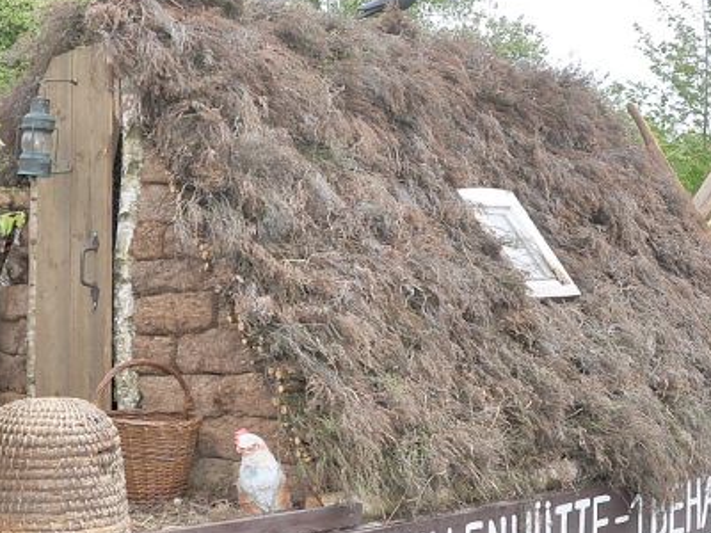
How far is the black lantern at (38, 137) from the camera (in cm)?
545.7
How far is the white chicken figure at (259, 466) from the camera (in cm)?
407.0
